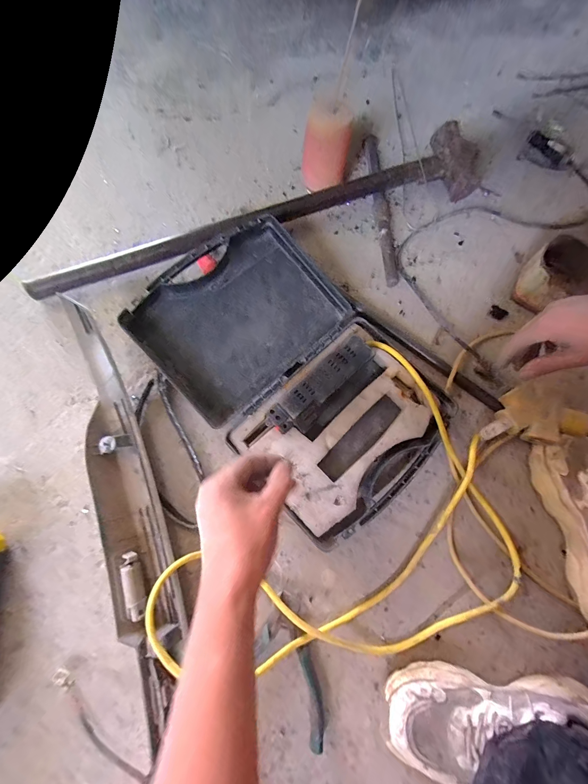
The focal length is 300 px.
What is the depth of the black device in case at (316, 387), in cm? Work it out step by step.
Opposite edges: (282, 431), (369, 346)
Actual size ~ 18.1 cm
Apparent size = sqrt((369 - 282)**2 + (431 - 346)**2) = 122 px
Distance = focal length * actual size / apparent size = 300 * 18.1 / 122 = 44.5 cm
